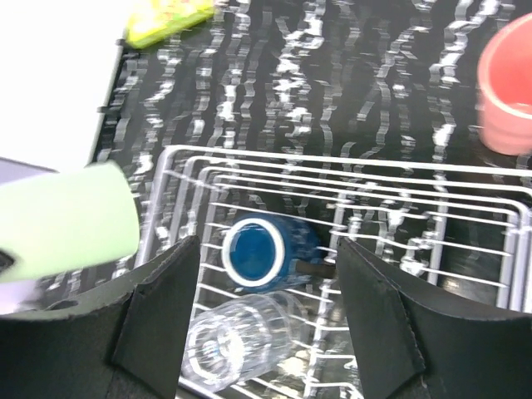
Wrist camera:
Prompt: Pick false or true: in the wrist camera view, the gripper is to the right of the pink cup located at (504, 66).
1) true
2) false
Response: 2

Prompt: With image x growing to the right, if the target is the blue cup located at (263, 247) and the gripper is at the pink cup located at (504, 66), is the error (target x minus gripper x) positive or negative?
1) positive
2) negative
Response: 2

